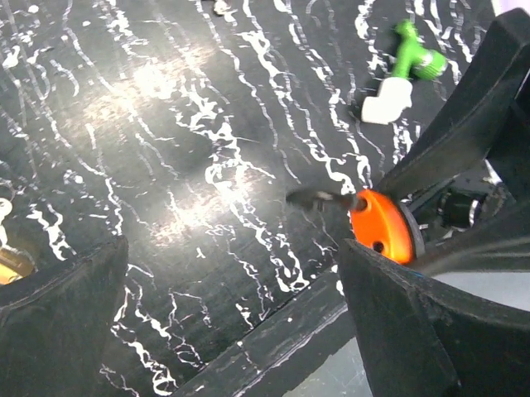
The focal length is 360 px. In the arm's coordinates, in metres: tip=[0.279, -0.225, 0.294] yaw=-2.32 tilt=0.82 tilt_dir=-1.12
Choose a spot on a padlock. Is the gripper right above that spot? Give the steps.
Padlock: pixel (381, 226)
Spot straight below the gripper: (145, 187)
Error right in the image: about 0.093 m
Error up in the image: about -0.001 m
Image right, in the arm's axes = (cos(yaw), sin(yaw)) = (cos(-2.32), sin(-2.32)) = (-0.681, -0.732)
Image up, in the arm's axes = (-sin(yaw), cos(yaw)) = (0.732, -0.681)
Move = error right * image right + error up * image up = 0.093 * (-0.681, -0.732) + (-0.001) * (0.732, -0.681) = (-0.064, -0.067) m
Target = tip + move = (0.279, -0.225) + (-0.064, -0.067) = (0.215, -0.292) m
Distance to move = sqrt((-0.064)^2 + (-0.067)^2) = 0.093 m
Lined up (within 0.02 m)? 0.093 >= 0.02, so no
